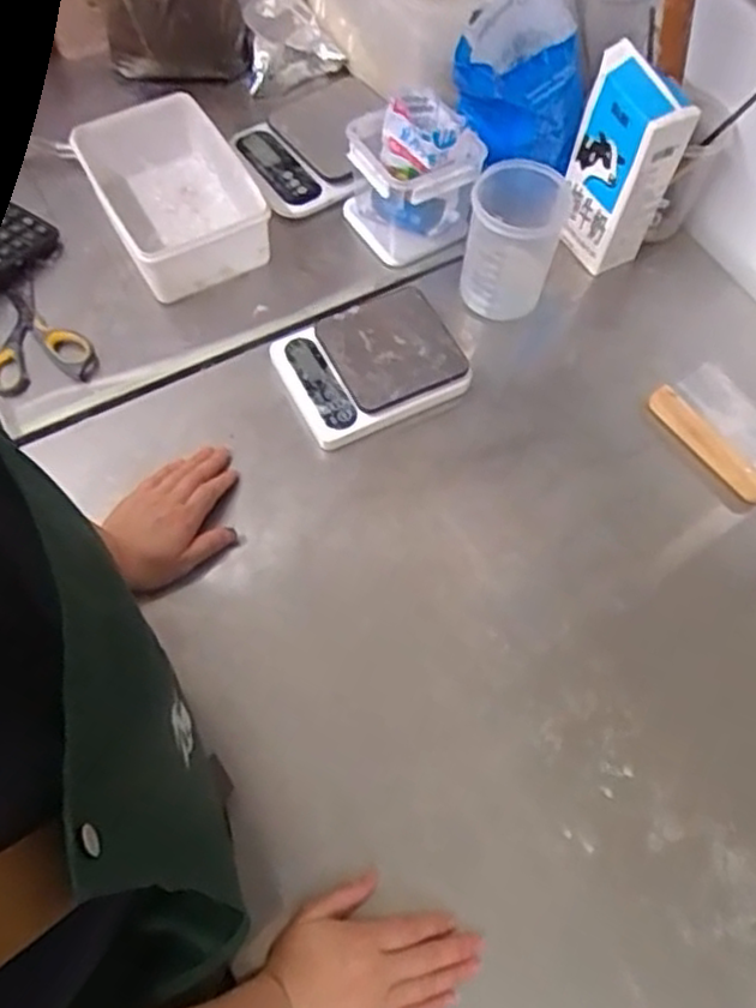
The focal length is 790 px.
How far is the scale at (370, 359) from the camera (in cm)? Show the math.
Edges: (292, 400), (451, 333)
Actual size ≈ 17.9 cm
Apparent size = sqrt((451 - 292)^2 + (400 - 333)^2) = 173 px
Distance = focal length * actual size / apparent size = 790 * 17.9 / 173 = 81.7 cm
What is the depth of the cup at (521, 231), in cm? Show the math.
Edges: (534, 162), (487, 320)
Actual size ≈ 17.5 cm
Apparent size = sqrt((534 - 487)^2 + (320 - 162)^2) = 165 px
Distance = focal length * actual size / apparent size = 790 * 17.5 / 165 = 83.8 cm
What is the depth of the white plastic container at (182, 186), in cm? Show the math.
Edges: (132, 107), (225, 280)
Actual size ≈ 21.9 cm
Apparent size = sqrt((225 - 132)^2 + (280 - 107)^2) = 196 px
Distance = focal length * actual size / apparent size = 790 * 21.9 / 196 = 88.3 cm
